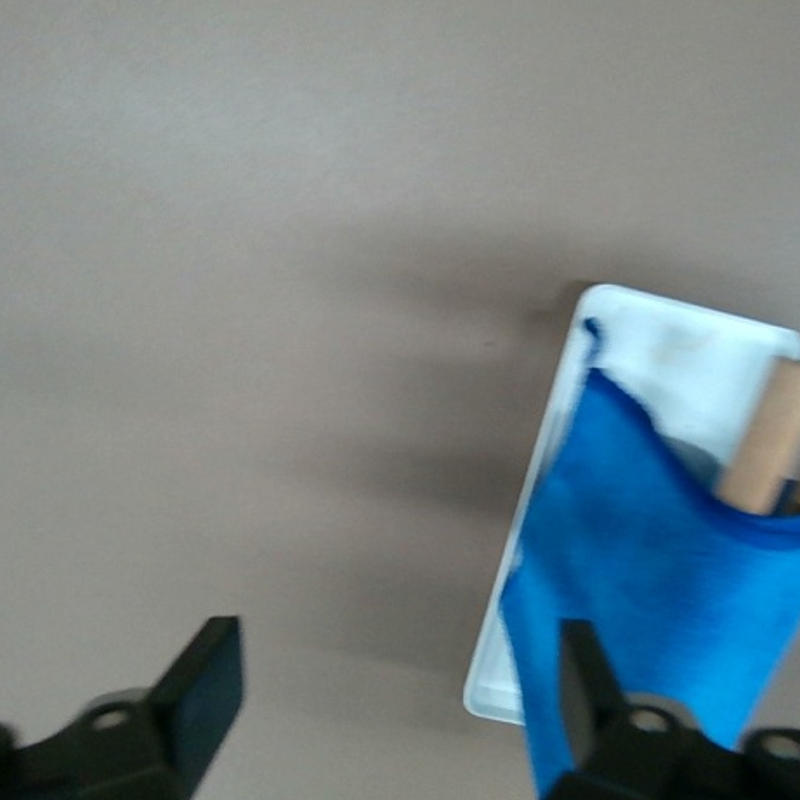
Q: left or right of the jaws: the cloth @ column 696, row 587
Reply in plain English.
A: It's right for the cloth.
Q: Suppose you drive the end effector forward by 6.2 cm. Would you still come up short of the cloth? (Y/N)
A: N
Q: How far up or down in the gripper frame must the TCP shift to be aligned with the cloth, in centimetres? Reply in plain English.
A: Roughly 0.5 cm up.
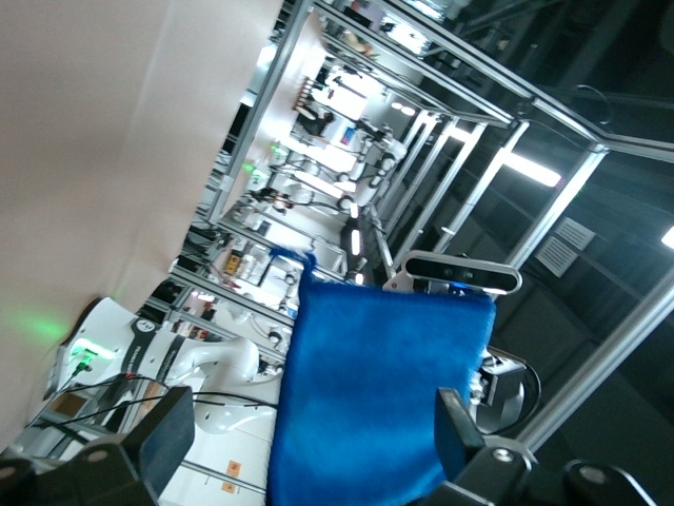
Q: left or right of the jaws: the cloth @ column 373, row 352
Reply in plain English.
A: It's right for the cloth @ column 373, row 352.
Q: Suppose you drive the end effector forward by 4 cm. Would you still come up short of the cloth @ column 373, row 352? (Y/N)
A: Y
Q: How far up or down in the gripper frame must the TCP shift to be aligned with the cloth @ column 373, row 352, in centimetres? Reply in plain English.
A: Roughly 0.4 cm up.
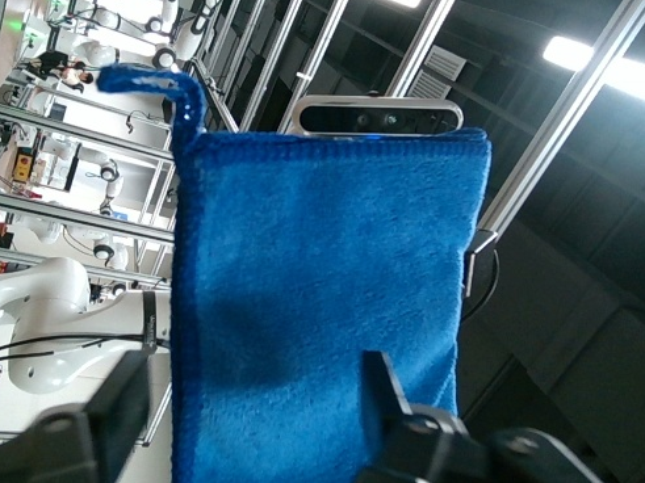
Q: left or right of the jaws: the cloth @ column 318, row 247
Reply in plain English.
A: It's right for the cloth @ column 318, row 247.
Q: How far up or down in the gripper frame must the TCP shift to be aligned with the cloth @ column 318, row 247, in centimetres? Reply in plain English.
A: Roughly 4.9 cm up.
